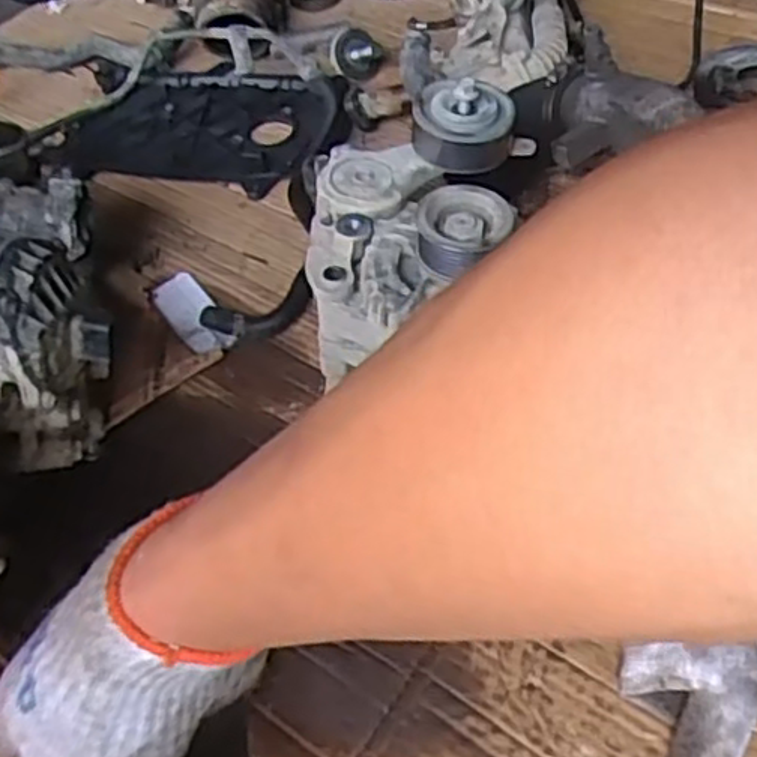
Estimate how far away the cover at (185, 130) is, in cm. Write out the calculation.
Endpoints: (65, 134), (346, 139)
Real size ≈ 27.5 cm
Size in pixels = √((346 − 65)² + (139 − 134)²) = 281 px
Focal length ≈ 900 px
Depth = focal length × real size ÷ size in pixels = 900 × 27.5 ÷ 281 = 88.1 cm
